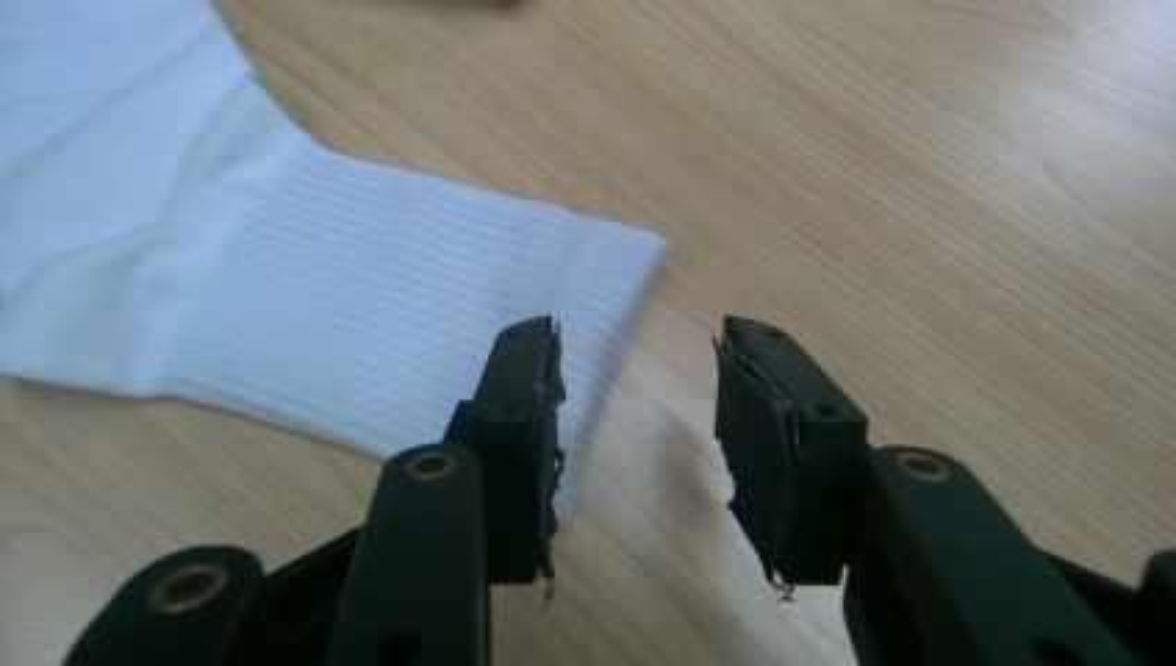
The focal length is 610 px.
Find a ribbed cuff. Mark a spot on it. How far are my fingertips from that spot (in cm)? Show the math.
Where the fingertips would meet: pixel (634, 367), depth ≈ 11.2 cm
Ribbed cuff: pixel (386, 262), depth ≈ 14.8 cm
Ahead = object depth - fingertip depth = 14.8 - 11.2 = 3.6 cm
Right of the fingertips ≈ -5.8 cm
Down from the fingertips ≈ -2.4 cm
Total distance = √(ahead² + right² + down²) = √(3.6² + (-5.8)² + (-2.4)²) = 7.2 cm
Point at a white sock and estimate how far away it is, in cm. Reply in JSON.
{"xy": [267, 278], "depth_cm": 14.9}
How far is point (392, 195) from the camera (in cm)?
15.3
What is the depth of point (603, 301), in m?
0.135
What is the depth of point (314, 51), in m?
0.183
